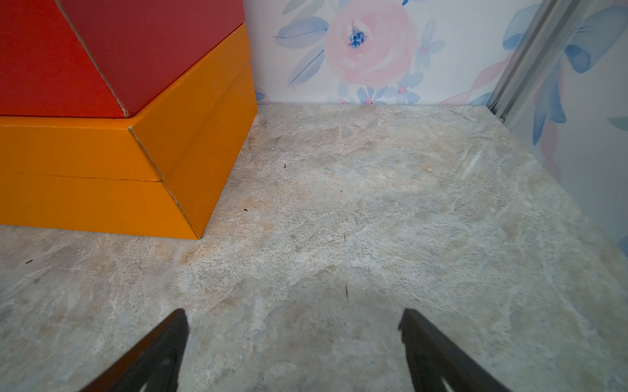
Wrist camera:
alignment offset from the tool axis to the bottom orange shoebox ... Left 12.5 centimeters, up 3.0 centimeters.
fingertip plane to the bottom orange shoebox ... 8.2 centimeters.
